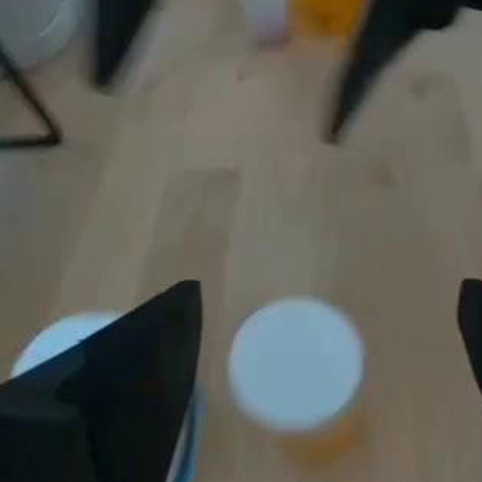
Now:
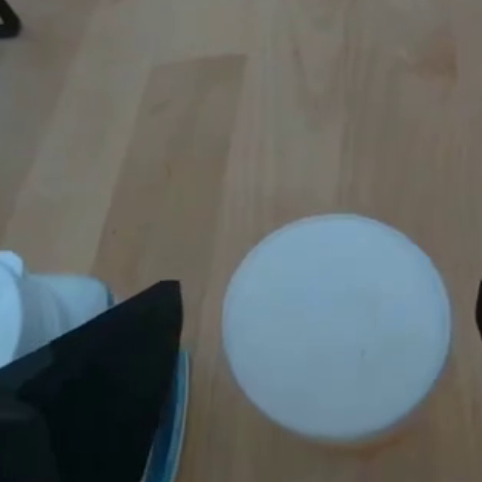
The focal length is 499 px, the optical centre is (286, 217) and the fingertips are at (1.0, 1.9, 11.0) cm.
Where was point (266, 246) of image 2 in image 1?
[253, 321]
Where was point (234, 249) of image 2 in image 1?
[232, 319]
